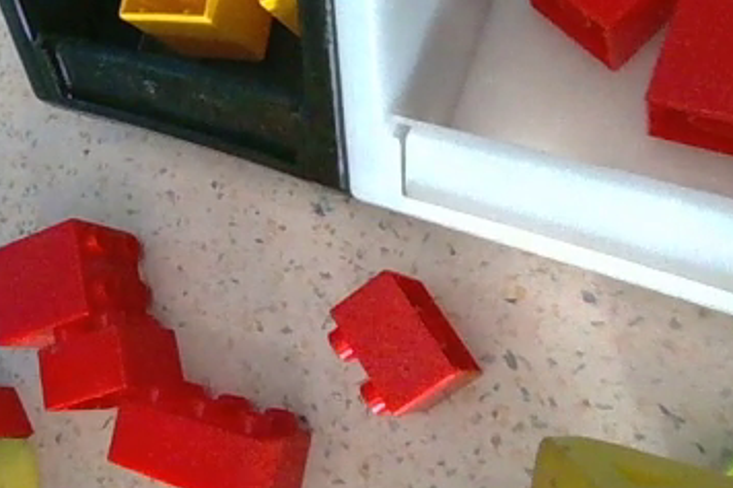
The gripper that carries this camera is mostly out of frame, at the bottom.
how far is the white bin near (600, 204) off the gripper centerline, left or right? Best guess: 7.0 cm right.
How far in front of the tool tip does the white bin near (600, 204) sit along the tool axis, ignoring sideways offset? 8.8 cm in the pointing direction.
